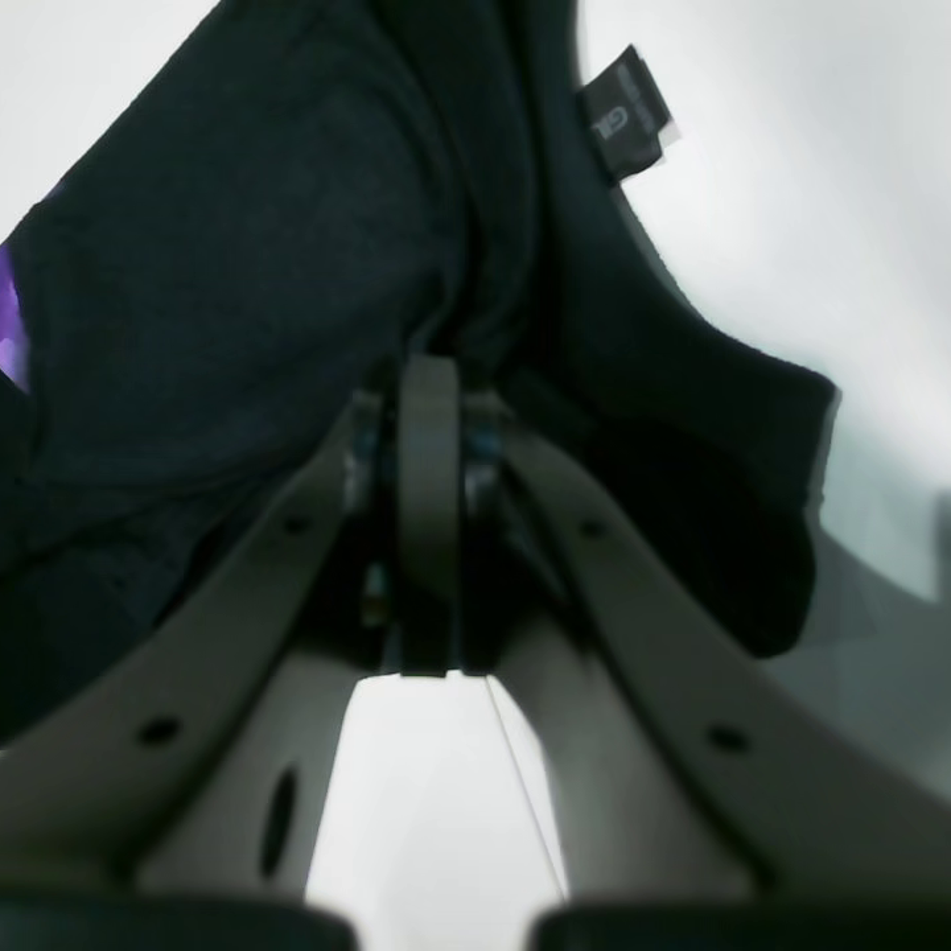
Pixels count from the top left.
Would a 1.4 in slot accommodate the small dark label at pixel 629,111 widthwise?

yes

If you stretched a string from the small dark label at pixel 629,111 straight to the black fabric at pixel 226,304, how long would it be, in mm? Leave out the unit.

130

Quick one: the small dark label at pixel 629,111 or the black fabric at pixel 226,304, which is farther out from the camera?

black fabric

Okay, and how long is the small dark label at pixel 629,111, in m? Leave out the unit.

0.026

